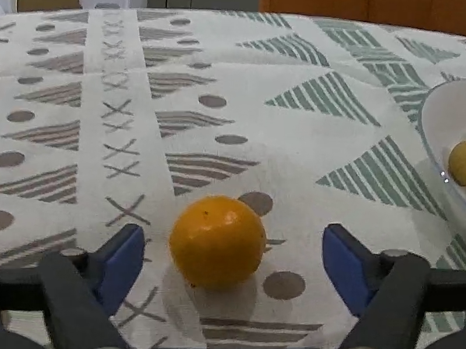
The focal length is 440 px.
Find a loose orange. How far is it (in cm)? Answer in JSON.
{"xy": [218, 242], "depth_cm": 15.8}
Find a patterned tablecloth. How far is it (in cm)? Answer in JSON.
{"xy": [65, 102], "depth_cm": 26.6}
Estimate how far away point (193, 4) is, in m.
1.619
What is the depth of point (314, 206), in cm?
21.3
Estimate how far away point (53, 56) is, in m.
0.317
